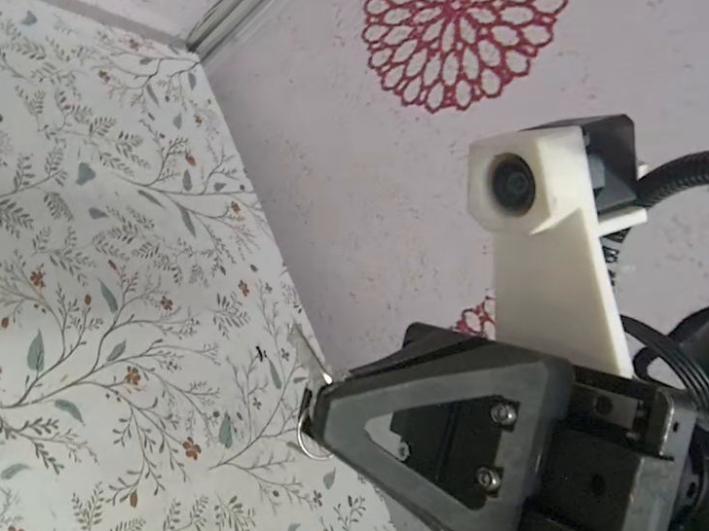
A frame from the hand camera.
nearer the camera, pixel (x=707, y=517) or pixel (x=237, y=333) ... Pixel (x=707, y=517).
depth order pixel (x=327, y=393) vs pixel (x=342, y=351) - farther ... Pixel (x=342, y=351).
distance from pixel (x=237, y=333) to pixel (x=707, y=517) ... 17 inches.
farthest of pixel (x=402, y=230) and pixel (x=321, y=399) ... Pixel (x=402, y=230).
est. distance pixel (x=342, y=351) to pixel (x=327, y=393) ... 23 inches.
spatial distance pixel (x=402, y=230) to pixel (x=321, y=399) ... 23 inches.
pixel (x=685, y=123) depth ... 27 inches.
